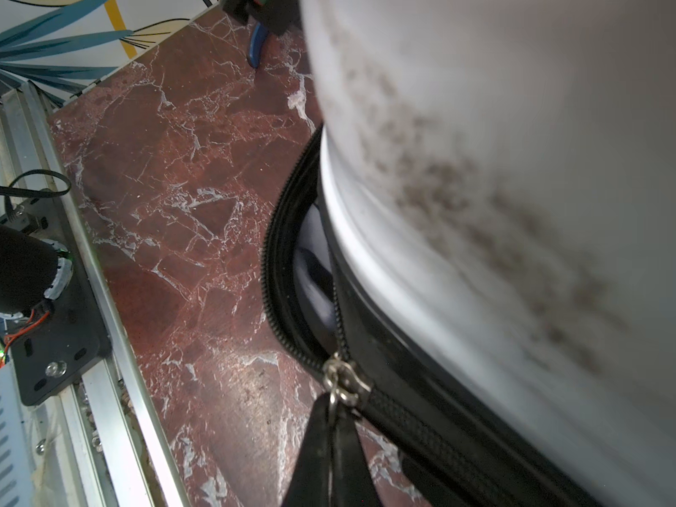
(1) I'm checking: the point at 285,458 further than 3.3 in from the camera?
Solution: yes
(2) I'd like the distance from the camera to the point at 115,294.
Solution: 25.4 cm
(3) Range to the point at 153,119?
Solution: 32.7 cm
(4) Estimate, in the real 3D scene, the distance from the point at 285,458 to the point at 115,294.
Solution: 20.3 cm
